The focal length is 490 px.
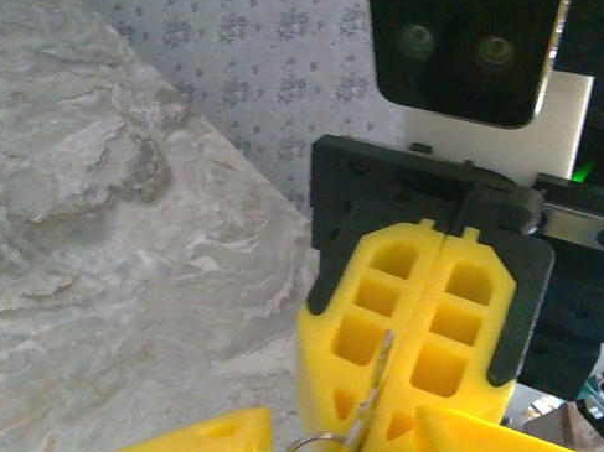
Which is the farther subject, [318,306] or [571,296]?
[571,296]

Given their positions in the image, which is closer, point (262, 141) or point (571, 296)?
point (571, 296)

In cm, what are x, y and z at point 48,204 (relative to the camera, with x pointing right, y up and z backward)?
(-21.3, 1.7, -42.6)

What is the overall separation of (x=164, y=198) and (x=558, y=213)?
453 millimetres

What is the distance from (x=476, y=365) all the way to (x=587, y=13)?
0.251 feet

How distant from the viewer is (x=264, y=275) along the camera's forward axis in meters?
0.568

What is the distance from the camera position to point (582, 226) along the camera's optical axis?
13.3cm

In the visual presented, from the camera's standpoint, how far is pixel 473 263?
0.376 ft

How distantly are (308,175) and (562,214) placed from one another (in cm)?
63.8

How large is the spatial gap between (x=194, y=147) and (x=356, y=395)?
0.565m

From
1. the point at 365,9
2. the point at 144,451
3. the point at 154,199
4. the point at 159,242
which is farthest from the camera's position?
the point at 365,9

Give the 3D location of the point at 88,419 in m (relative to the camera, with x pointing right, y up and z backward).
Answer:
(-0.146, -0.133, -0.335)

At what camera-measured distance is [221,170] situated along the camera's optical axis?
64.2 cm

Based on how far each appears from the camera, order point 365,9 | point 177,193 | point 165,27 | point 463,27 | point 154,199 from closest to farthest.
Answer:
point 463,27
point 154,199
point 177,193
point 365,9
point 165,27

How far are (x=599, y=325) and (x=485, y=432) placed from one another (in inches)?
3.41

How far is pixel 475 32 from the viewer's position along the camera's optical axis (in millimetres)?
105

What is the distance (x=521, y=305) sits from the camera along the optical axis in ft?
0.349

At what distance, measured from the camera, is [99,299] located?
401mm

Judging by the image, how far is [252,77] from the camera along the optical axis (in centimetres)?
72.4

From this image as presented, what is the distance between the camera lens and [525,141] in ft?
0.450

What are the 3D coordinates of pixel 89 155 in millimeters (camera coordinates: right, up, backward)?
(-208, 69, -497)

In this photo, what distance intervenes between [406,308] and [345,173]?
5.5 cm

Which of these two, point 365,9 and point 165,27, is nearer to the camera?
point 365,9
